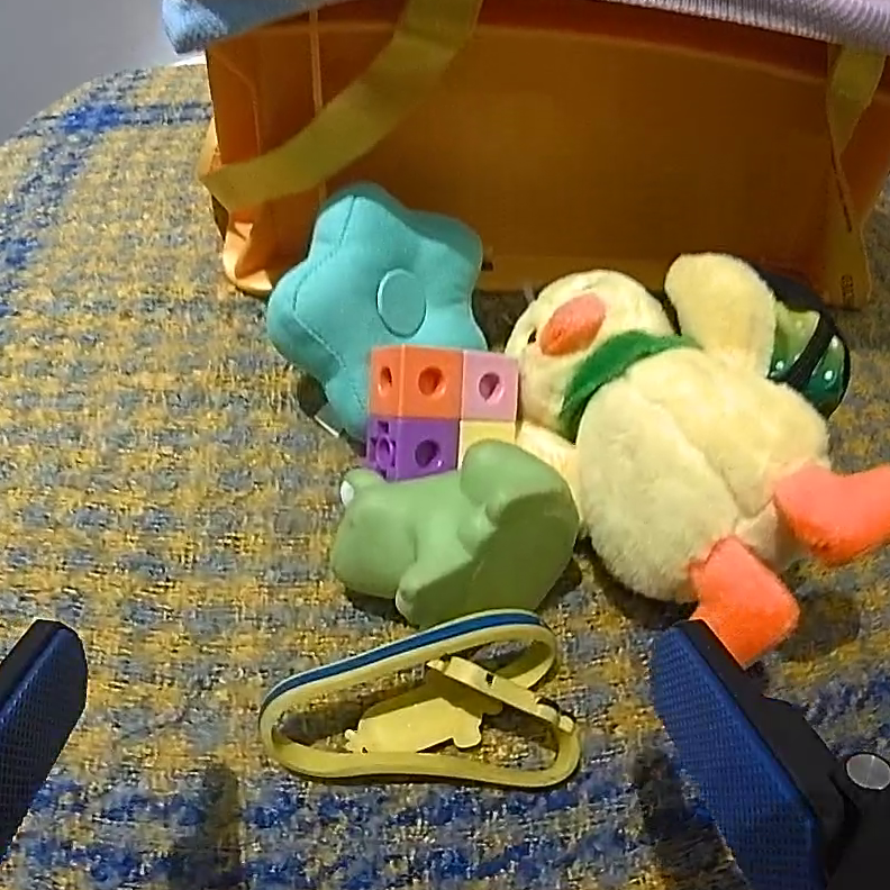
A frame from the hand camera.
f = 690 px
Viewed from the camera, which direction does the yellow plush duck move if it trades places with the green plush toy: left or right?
Left.

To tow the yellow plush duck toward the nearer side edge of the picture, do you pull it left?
No.

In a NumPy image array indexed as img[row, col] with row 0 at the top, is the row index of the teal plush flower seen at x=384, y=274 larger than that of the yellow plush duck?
No.

